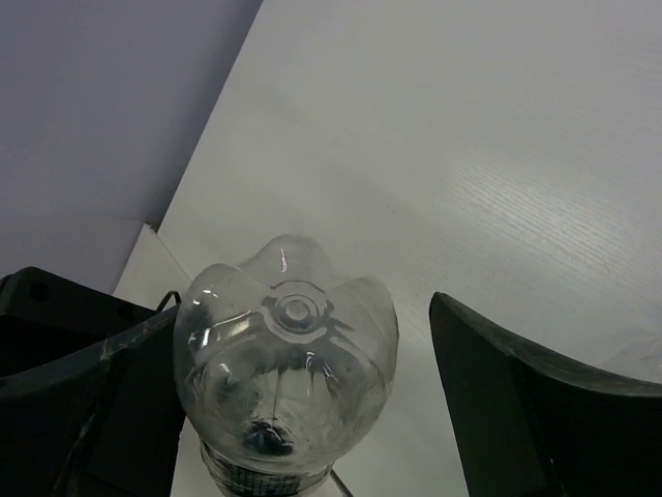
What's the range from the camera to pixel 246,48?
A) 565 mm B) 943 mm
A

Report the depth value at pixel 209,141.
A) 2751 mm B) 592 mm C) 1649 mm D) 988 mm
B

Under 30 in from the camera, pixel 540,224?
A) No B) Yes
B

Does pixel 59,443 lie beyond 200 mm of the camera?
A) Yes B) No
B

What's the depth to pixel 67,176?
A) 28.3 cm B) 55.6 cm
B

